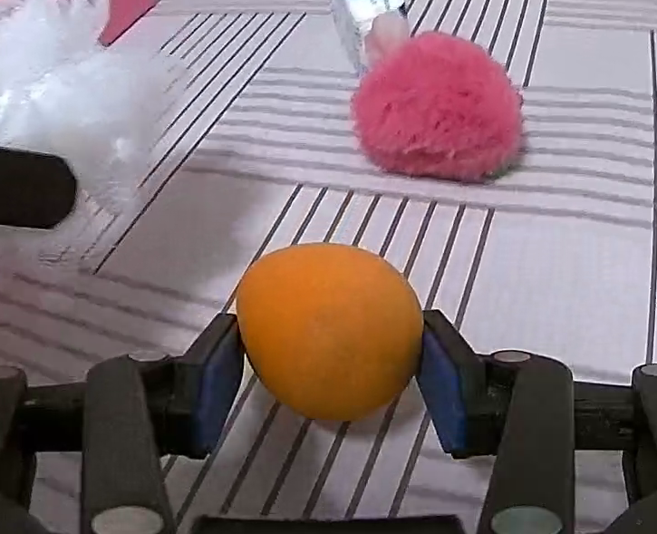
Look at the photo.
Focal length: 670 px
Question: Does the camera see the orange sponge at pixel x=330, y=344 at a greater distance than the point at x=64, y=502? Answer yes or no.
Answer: No.

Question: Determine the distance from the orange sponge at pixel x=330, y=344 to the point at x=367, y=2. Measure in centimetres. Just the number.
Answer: 17.4

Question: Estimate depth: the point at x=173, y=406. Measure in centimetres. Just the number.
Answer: 10.5

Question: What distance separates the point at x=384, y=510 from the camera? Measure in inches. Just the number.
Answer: 6.1

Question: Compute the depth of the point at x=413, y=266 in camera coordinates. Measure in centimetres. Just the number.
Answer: 20.8

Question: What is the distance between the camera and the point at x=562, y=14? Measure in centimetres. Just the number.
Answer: 30.5

